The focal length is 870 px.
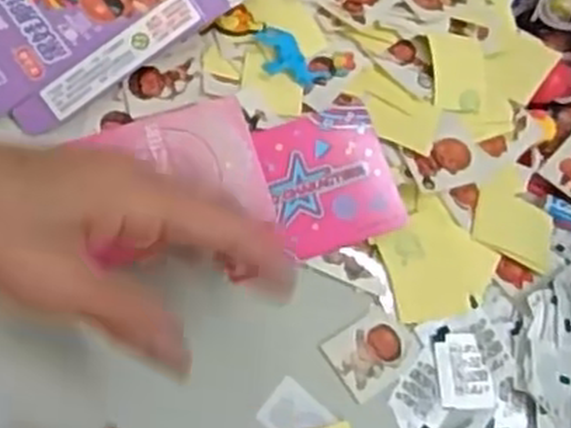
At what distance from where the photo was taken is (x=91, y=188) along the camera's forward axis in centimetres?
28.3

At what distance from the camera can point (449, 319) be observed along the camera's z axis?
413 mm

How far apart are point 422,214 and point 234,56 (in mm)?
119

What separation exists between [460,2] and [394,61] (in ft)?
0.184

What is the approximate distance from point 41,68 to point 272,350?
169 mm

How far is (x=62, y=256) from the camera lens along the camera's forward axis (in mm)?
281

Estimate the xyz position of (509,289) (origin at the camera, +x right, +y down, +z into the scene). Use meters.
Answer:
(0.104, 0.034, 0.425)

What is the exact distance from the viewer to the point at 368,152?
41.0 centimetres

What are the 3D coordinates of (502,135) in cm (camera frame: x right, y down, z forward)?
(10.8, -4.0, 44.7)

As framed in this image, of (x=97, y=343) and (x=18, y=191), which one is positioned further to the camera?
(x=97, y=343)

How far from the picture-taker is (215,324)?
15.43 inches

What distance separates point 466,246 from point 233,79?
13.6 cm

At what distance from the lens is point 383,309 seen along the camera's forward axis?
0.410 metres

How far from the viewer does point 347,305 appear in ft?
1.335

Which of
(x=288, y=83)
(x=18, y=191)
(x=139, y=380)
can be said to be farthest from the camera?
(x=288, y=83)

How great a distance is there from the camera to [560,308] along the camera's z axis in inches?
16.36

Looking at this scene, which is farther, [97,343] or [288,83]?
[288,83]

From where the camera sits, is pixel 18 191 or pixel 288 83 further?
pixel 288 83

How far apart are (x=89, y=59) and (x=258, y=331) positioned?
15.0 cm

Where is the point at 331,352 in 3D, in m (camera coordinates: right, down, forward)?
(0.020, 0.061, 0.399)

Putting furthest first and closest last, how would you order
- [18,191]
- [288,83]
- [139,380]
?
1. [288,83]
2. [139,380]
3. [18,191]

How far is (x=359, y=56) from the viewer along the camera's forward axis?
43.1cm

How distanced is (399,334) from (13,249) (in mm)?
198
